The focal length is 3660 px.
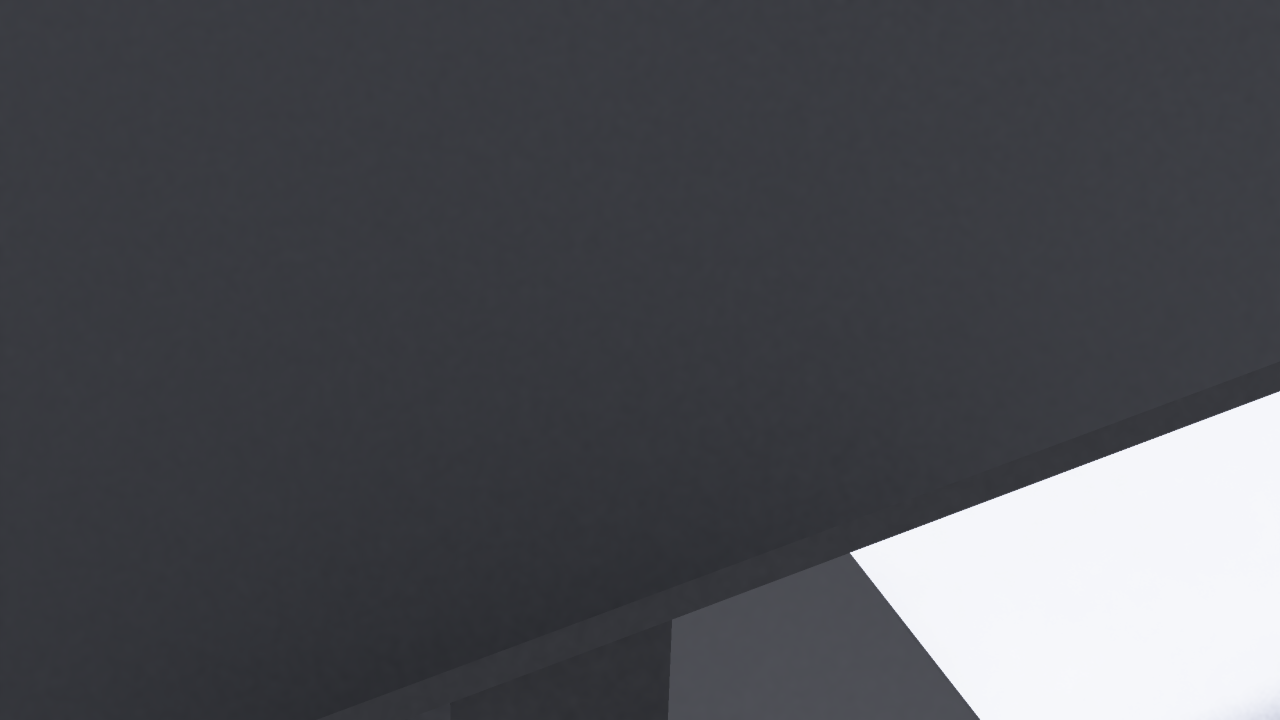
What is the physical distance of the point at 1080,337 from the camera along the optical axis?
808 millimetres

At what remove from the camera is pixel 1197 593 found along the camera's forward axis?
93.1cm

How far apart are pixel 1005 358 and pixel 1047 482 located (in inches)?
6.49

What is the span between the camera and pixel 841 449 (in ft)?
2.599

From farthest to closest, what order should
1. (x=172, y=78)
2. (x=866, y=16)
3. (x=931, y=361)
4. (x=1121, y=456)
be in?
(x=1121, y=456) > (x=931, y=361) > (x=866, y=16) > (x=172, y=78)

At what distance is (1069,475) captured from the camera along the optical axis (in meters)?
0.962

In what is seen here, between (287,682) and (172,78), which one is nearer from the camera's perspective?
(172,78)

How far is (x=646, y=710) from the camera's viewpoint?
0.835 meters

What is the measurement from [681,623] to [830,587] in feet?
0.130

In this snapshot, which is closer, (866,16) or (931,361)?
(866,16)

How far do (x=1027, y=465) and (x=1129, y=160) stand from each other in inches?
3.39

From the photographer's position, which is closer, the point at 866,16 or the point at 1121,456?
the point at 866,16

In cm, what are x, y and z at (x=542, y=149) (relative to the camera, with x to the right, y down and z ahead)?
(-1.8, -4.0, 69.0)

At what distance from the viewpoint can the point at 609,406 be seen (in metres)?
0.746

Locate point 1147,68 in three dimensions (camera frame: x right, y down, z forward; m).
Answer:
(0.105, -0.061, 0.761)

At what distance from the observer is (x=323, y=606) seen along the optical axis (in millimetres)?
743

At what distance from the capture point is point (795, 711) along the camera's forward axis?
886 millimetres

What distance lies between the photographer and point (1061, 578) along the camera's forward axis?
0.934 meters

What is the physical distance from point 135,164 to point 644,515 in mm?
172

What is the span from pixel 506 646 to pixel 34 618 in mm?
116

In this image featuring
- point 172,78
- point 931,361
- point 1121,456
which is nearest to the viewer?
point 172,78

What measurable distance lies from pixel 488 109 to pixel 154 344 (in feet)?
0.247

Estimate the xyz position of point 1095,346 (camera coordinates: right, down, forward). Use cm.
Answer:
(10.1, -0.3, 81.3)
